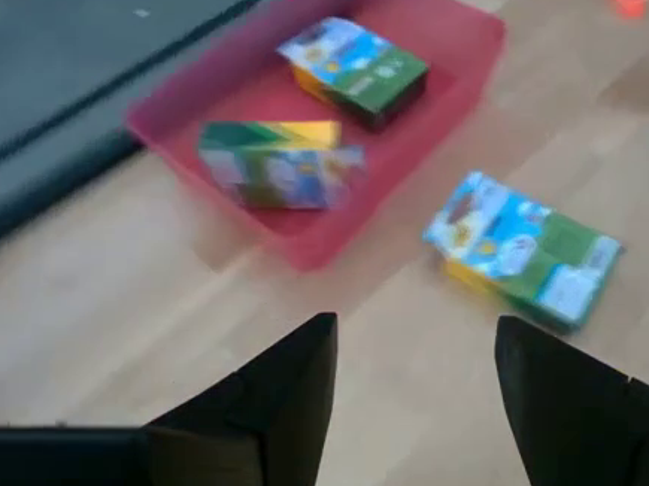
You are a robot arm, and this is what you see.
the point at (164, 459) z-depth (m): 0.037
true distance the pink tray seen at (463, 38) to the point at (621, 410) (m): 0.410
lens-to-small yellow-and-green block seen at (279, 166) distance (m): 0.348
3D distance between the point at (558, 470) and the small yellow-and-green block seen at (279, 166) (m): 0.298
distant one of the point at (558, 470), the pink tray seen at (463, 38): pink tray seen at (463, 38)
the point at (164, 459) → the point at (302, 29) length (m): 0.476
